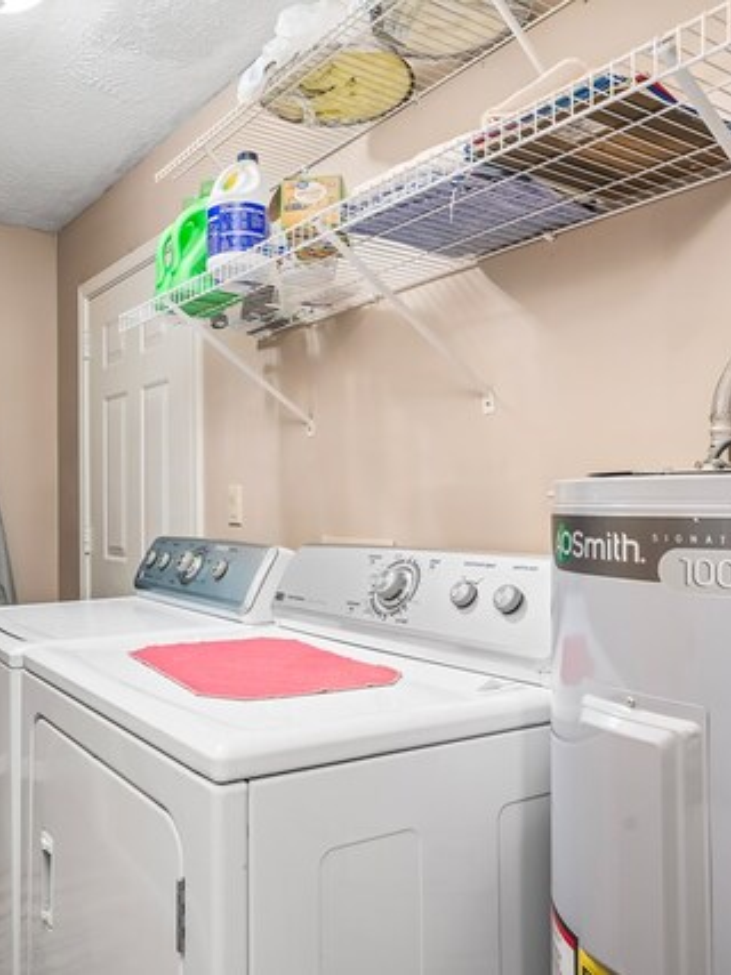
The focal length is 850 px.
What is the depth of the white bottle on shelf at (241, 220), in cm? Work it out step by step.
Endpoints: (241, 151), (244, 291)
Actual size ≈ 27.9 cm
Apparent size = √((244 - 241)² + (291 - 151)²) = 140 px
Distance = focal length · actual size / apparent size = 850 · 27.9 / 140 = 169.4 cm
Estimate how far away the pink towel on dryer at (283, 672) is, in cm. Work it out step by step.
Endpoints: (132, 652), (399, 679)
Actual size ≈ 38.2 cm
Apparent size = √((399 - 132)² + (679 - 652)²) = 268 px
Distance = focal length · actual size / apparent size = 850 · 38.2 / 268 = 121.2 cm
